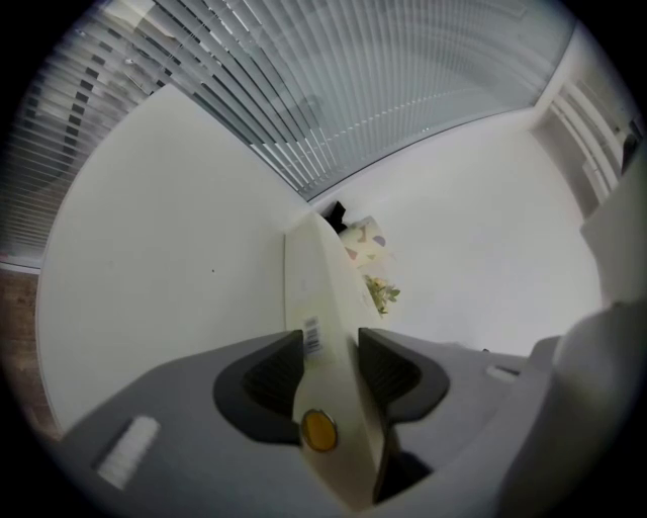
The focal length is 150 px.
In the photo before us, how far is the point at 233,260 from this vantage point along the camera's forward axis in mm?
110

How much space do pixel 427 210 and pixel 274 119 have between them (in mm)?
698

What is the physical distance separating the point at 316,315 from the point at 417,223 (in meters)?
0.709

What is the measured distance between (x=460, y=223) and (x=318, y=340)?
0.817 m

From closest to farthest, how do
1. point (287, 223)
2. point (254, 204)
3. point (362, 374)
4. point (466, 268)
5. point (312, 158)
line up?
point (362, 374)
point (254, 204)
point (287, 223)
point (312, 158)
point (466, 268)

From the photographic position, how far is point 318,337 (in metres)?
0.110

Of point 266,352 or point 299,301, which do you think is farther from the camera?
point 299,301

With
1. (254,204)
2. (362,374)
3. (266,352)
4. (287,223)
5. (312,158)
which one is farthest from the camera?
(312,158)

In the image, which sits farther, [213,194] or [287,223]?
[287,223]

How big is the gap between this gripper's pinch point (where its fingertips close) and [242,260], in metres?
0.094

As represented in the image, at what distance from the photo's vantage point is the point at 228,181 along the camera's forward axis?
0.152 meters

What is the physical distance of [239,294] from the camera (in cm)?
10.0

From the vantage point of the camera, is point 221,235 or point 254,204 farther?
point 254,204

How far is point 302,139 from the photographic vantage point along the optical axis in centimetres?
33.5

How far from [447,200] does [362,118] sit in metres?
0.557

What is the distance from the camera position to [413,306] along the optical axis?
24.40 inches

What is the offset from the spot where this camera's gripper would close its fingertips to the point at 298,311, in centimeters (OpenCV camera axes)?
(-3.0, -0.9, 1.5)

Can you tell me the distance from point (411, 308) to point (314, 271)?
2.205ft

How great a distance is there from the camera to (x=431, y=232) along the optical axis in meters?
0.613

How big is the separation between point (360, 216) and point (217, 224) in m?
0.675

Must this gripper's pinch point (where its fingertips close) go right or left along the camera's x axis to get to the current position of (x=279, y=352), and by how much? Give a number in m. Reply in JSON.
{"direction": "left", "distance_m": 0.031}

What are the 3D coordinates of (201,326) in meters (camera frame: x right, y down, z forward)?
(-0.066, 0.037, 0.065)

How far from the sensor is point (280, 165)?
38.4 centimetres

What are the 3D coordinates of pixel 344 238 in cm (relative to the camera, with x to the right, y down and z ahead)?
(7.5, -7.9, 58.6)

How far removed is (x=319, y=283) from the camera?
0.404 ft

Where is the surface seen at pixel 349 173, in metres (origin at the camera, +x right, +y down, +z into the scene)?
(0.086, -0.300, 0.492)

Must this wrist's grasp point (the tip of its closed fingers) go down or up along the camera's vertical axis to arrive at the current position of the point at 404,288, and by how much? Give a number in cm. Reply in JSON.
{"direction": "down", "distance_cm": 8.5}
